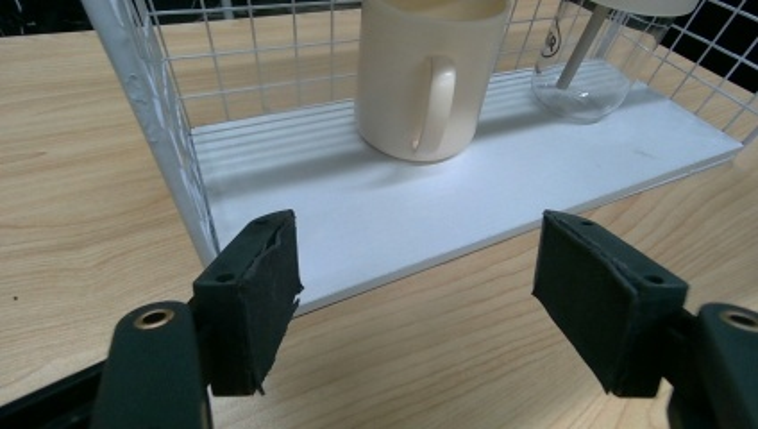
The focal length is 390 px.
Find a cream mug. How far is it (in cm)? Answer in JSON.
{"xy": [431, 75], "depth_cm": 18.3}
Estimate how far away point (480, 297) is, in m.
0.21
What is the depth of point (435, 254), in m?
0.21
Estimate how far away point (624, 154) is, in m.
0.28
